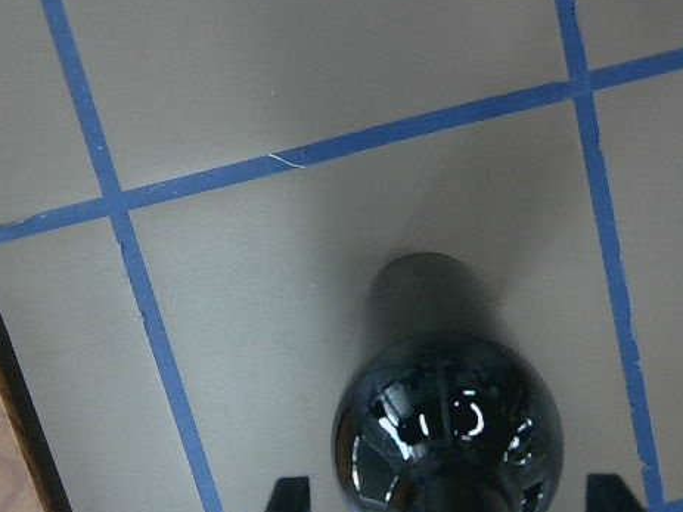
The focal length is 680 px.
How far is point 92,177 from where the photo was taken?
0.357 metres

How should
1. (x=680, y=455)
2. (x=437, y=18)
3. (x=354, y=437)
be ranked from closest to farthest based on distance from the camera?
(x=354, y=437), (x=437, y=18), (x=680, y=455)

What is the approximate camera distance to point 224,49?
0.340 m

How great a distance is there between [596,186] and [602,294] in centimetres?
5.7

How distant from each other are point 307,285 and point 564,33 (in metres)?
0.180

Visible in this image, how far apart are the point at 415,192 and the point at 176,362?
0.157m

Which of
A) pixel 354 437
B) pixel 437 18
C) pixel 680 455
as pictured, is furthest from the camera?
pixel 680 455

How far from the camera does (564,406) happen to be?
0.362 meters

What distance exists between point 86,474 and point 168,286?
11.9 cm

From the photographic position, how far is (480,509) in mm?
151

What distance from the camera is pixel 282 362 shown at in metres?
0.369

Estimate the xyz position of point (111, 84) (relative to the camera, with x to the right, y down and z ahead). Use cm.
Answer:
(-11.3, -8.5, 34.8)

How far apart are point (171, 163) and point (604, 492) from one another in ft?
0.895

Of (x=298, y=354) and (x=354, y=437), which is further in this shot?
(x=298, y=354)

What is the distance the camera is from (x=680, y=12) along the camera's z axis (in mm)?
319

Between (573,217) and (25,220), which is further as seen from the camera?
(25,220)

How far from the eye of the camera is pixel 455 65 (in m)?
0.333

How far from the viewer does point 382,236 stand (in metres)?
0.352

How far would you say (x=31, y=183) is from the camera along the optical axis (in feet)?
1.182

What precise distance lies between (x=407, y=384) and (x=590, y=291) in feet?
0.634

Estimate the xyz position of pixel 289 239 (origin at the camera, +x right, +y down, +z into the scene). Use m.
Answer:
(-0.026, -0.008, 0.356)

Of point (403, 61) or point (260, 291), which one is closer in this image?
point (403, 61)

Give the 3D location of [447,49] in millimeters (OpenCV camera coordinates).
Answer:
(52, -101, 332)
